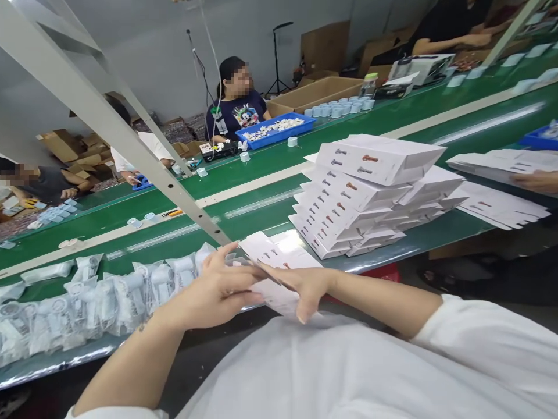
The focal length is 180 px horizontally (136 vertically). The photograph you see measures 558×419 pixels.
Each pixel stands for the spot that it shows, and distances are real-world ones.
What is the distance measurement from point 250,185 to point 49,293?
1324 millimetres

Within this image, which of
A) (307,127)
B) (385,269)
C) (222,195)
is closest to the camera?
(222,195)

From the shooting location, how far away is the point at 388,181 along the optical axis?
1.296ft

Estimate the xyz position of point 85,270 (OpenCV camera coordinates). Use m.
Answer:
(-0.864, 0.371, 0.602)

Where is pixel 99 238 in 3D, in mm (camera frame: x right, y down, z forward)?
(-959, 214, 749)

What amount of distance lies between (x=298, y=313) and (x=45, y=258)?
1.332 metres

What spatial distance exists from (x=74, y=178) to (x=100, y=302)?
147.2cm

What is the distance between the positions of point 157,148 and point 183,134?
6.617ft

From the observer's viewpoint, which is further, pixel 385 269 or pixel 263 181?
pixel 385 269

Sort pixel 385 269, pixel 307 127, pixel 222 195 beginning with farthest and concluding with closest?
pixel 307 127 → pixel 385 269 → pixel 222 195

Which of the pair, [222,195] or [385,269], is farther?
[385,269]

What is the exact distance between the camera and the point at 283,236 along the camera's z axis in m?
0.738

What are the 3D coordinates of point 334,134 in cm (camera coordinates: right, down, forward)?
(35.4, -70.2, 149.4)

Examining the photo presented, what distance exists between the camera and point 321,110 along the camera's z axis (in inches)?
55.55

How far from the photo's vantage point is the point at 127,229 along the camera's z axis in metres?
0.793

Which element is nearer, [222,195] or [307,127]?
[222,195]

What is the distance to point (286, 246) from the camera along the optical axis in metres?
0.704

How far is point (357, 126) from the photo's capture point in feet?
4.999

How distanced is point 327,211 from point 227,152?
88.8cm

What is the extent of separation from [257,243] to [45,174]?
1.750 metres

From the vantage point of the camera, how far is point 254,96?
1.355m

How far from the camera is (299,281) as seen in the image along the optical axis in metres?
0.309

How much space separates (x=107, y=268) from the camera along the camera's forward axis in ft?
2.224
